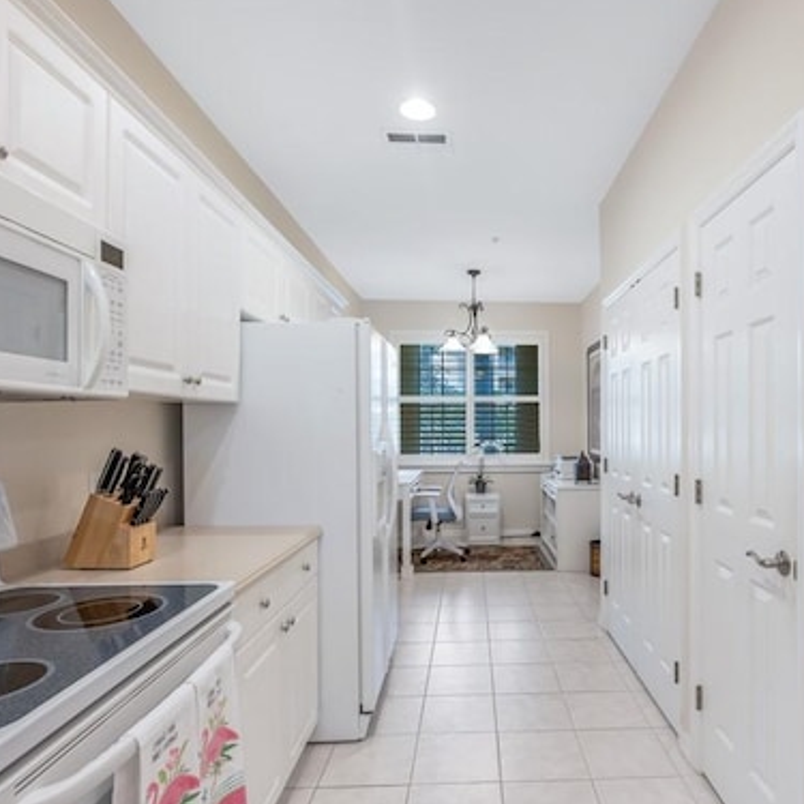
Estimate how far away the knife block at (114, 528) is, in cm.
180.0
